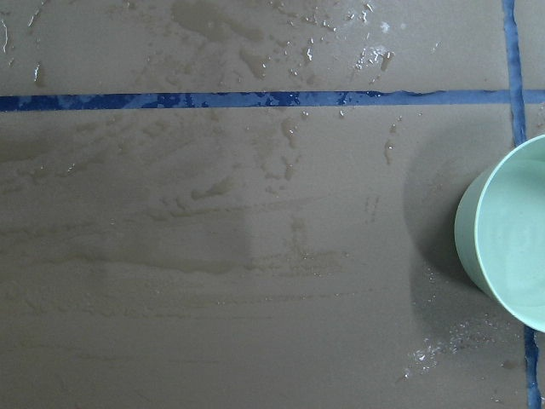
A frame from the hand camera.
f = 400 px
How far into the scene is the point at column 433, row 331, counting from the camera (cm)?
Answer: 26.8 centimeters
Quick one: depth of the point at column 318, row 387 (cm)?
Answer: 26.1 centimeters
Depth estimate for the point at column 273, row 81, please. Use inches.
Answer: 10.6 inches
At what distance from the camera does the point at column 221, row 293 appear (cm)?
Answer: 25.9 centimeters
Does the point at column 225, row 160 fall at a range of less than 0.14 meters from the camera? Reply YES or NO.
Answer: NO
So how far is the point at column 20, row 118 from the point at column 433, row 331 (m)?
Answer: 0.308 meters
